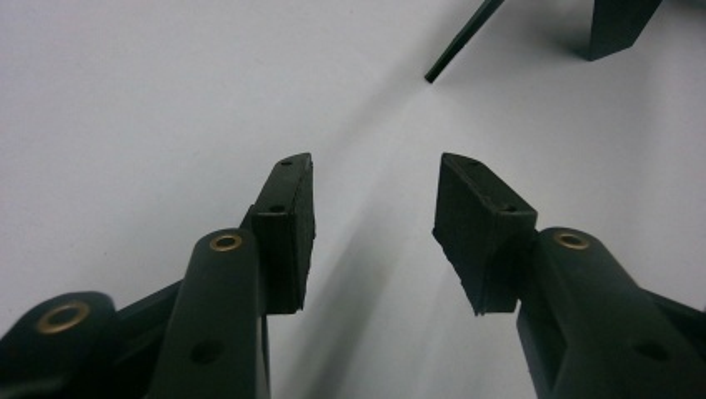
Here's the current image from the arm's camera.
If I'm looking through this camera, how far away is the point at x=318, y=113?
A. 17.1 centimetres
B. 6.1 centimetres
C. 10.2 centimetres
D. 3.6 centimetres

A. 17.1 centimetres

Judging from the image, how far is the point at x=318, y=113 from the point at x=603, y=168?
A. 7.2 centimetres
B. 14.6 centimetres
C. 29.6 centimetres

B. 14.6 centimetres

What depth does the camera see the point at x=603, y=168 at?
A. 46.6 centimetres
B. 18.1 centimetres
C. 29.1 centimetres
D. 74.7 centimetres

B. 18.1 centimetres

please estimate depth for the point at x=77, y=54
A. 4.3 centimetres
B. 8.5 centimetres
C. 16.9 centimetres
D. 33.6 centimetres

C. 16.9 centimetres

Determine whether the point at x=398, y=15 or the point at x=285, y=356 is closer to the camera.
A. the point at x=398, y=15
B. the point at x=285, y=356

B. the point at x=285, y=356

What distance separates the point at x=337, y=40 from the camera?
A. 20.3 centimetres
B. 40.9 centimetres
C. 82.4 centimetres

A. 20.3 centimetres

